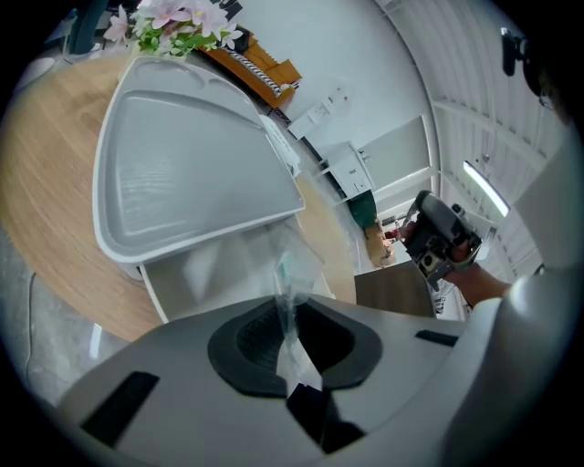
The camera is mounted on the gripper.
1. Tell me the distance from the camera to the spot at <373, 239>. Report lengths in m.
3.50 m
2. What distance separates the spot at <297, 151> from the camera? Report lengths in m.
2.01 m
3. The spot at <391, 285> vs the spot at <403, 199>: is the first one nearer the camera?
Yes
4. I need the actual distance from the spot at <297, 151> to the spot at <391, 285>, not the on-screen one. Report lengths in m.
2.11 m
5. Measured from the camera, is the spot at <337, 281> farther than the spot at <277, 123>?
No
